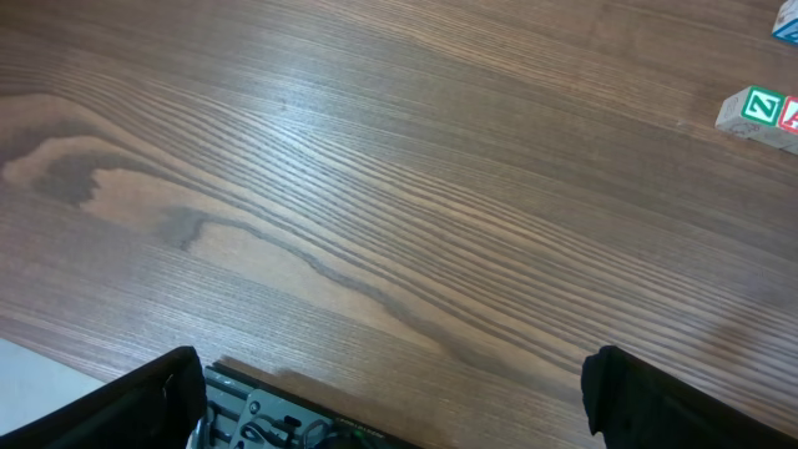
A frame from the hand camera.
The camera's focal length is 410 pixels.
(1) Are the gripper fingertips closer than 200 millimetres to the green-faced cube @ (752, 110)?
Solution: no
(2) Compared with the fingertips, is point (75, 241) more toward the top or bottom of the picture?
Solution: top
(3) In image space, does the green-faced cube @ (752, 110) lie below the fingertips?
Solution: no
